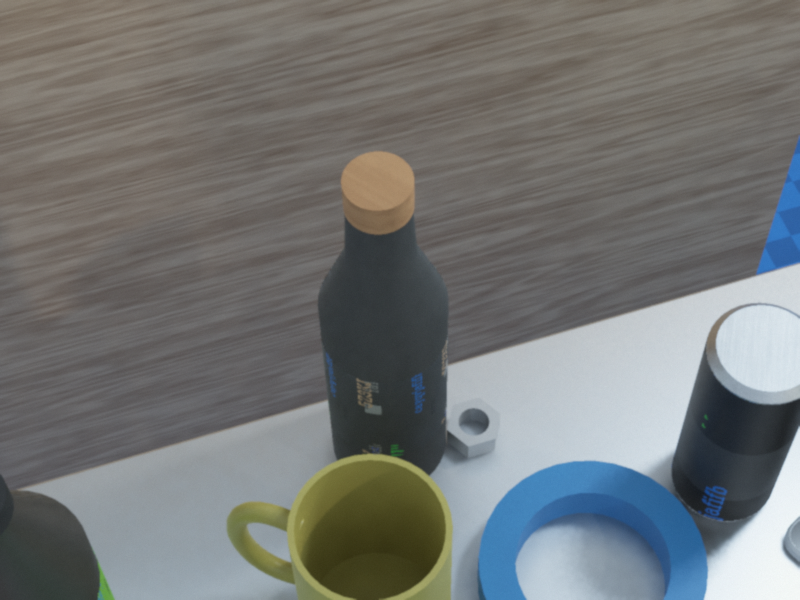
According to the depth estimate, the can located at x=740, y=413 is 73.5 cm from the camera.
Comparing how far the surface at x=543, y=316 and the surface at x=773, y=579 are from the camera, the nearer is the surface at x=773, y=579.
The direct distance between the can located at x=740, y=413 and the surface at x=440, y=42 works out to 37.6 cm.
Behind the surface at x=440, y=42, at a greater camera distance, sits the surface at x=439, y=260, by 21.0 cm.
